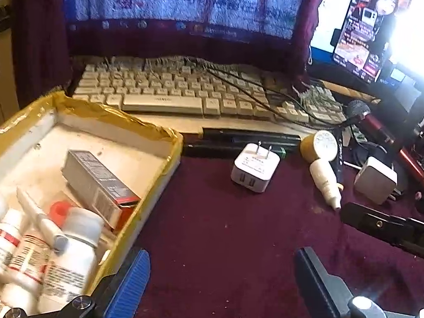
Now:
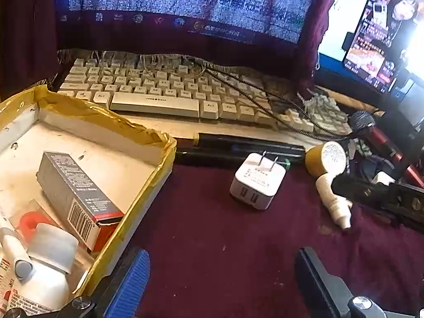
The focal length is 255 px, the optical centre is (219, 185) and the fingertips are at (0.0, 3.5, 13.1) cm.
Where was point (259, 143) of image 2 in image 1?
[257, 134]
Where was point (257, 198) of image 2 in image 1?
[254, 182]
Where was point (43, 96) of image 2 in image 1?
[61, 101]
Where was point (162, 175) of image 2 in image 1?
[171, 165]
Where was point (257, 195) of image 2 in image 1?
[254, 180]
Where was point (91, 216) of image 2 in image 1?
[114, 200]
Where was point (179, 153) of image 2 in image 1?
[185, 146]
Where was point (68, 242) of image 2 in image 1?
[96, 221]
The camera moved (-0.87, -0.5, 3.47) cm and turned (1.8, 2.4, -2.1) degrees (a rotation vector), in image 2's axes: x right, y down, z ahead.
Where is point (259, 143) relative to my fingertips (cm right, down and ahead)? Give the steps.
In image 1: (257, 134)
Lens distortion: small
Corrected for the turn = (257, 134) rotated by (-1.8, -2.4, 2.1) degrees = (248, 144)
Disparity in x = 248 − 259 = -11 px
Pixels from centre = 248 − 219 = 29 px
Depth = (focal length × move right − pixels from centre × move ahead) ÷ disparity = (255 × (-0.87) − 29 × 3.47) ÷ (-11) = (-221.85 − 100.63) ÷ (-11) = -322.48 ÷ (-11) = 29.3 cm
Right of the camera ≈ 4.7 cm
Down from the camera ≈ -5.0 cm
Offset = (right, down, depth) − fingertips = (4.7, -5.0, 29.3) − (0.0, 3.5, 13.1) = (4.7, -8.5, 16.2) cm
Between the fingers? no
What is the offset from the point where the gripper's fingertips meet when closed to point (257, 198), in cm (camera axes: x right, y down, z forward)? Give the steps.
In image 1: (254, 182)
Lens distortion: small
Corrected for the turn = (254, 182) rotated by (-1.8, -2.4, 2.1) degrees = (243, 191)
Disparity in x = 243 − 257 = -14 px
Pixels from centre = 243 − 219 = 24 px
Depth = (focal length × move right − pixels from centre × move ahead) ÷ disparity = (255 × (-0.87) − 24 × 3.47) ÷ (-14) = (-221.85 − 83.28) ÷ (-14) = -305.13 ÷ (-14) = 21.8 cm
Right of the camera = (x − centre x) × depth ÷ focal length = (257 − 219) × 21.8 ÷ 255 = 3.2 cm
Down from the camera = (y − centre y) × depth ÷ focal length = (198 − 185) × 21.8 ÷ 255 = 1.1 cm
Offset = (right, down, depth) − fingertips = (3.2, 1.1, 21.8) − (0.0, 3.5, 13.1) = (3.2, -2.4, 8.7) cm
Between the fingers? no
